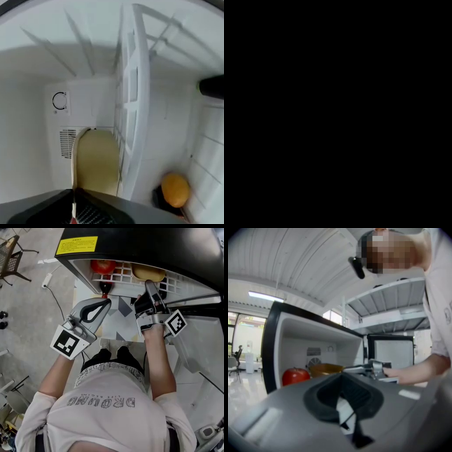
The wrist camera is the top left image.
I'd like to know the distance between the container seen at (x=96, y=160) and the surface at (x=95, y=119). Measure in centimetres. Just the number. 15.1
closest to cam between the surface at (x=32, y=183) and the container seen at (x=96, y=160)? container seen at (x=96, y=160)
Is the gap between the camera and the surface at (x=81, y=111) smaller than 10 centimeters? no
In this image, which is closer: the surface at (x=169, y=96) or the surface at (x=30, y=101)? surface at (x=30, y=101)
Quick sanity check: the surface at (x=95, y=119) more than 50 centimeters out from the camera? no
